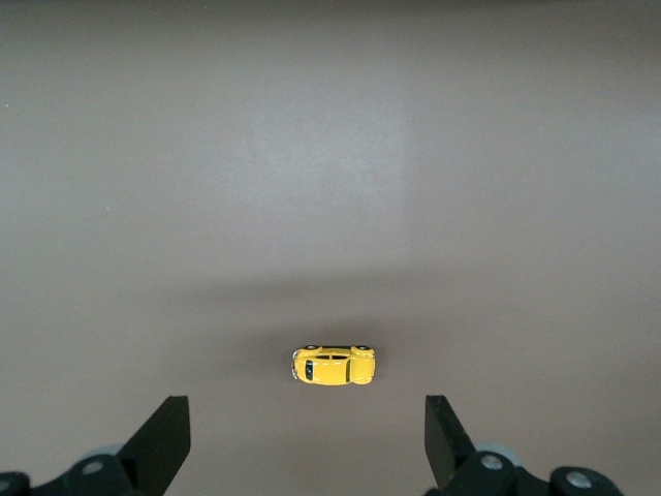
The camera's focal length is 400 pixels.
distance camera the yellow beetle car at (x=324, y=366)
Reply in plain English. I'd say 0.502 meters.
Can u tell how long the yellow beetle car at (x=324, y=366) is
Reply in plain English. It measures roughly 0.108 meters.
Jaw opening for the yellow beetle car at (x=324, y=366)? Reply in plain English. 0.047 meters, roughly.
